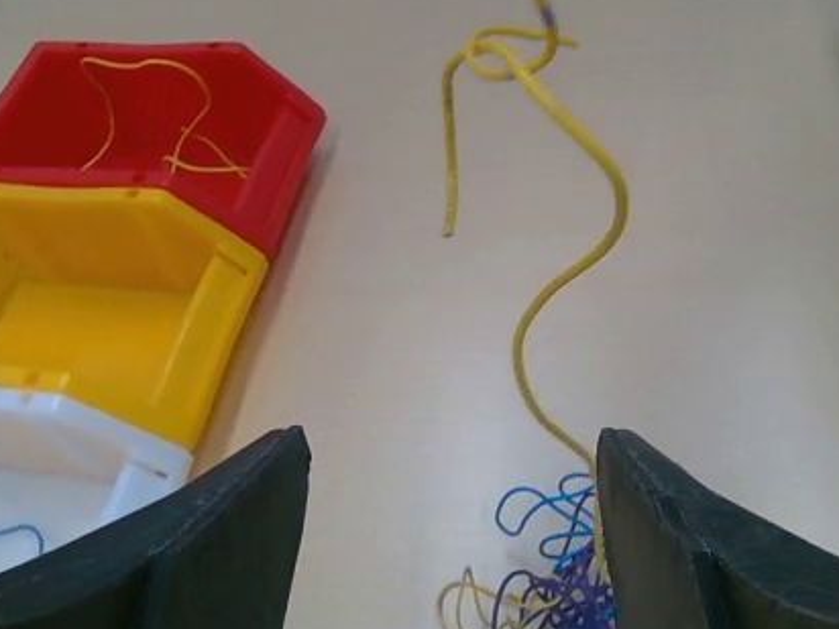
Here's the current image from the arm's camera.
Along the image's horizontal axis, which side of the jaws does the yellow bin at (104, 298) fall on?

left

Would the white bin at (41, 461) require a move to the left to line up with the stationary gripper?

Nope.

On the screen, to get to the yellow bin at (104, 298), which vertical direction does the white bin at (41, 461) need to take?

up

